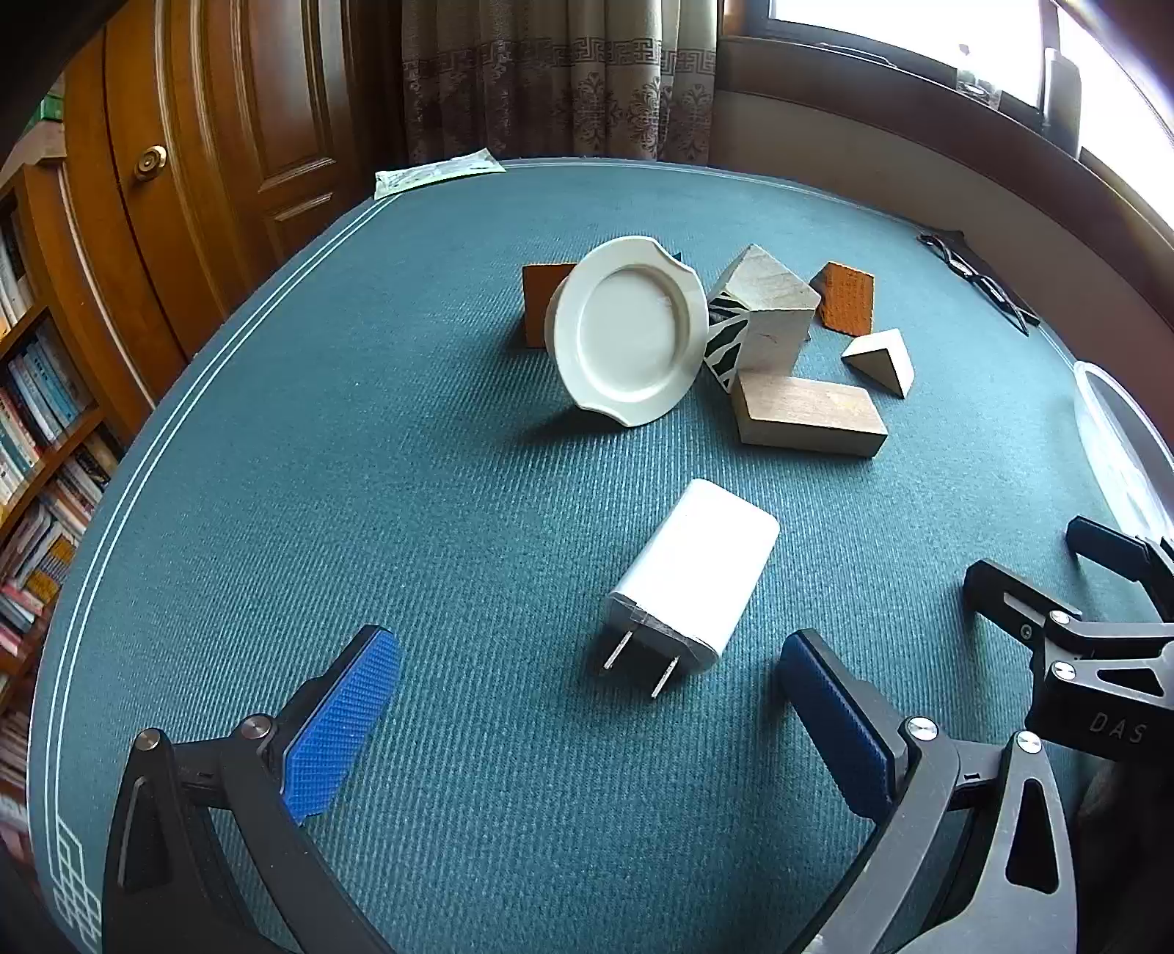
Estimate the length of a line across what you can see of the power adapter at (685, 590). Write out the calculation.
True span ≈ 2.8 cm
Endpoints: (634, 561), (738, 621)
Apparent span = √((738 - 634)² + (621 - 561)²) = 120 px
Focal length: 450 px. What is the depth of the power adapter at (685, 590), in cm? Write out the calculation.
Distance from the camera = focal length × true span / apparent span = 450 × 2.8 / 120 = 10.5 cm
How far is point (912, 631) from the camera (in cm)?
11.0
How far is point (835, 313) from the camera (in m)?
0.203
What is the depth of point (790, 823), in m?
0.081
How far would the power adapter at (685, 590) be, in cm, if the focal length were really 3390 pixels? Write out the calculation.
Distance from the camera = focal length × true span / apparent span = 3390 × 2.8 / 120 = 79.1 cm
